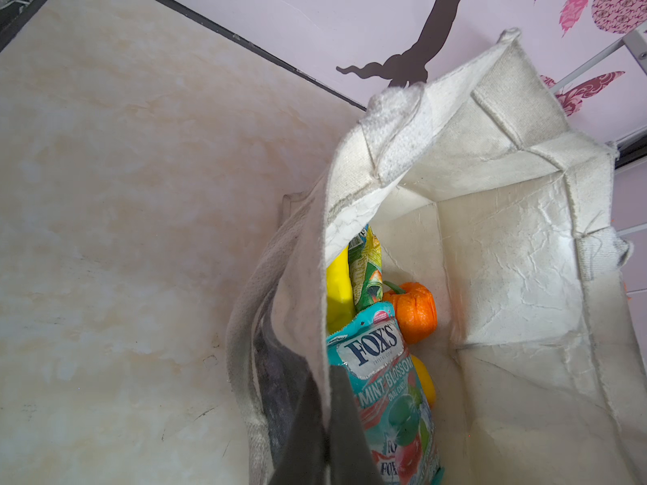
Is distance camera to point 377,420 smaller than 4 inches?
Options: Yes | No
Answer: No
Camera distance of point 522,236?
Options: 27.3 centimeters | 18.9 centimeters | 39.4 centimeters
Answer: 27.3 centimeters
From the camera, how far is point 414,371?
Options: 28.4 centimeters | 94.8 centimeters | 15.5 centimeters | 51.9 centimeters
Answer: 28.4 centimeters
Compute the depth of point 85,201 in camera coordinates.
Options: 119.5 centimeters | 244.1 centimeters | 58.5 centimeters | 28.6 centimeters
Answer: 28.6 centimeters
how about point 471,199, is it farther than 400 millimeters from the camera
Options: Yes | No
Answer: No
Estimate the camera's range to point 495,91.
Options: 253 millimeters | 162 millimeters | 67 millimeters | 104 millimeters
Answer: 162 millimeters
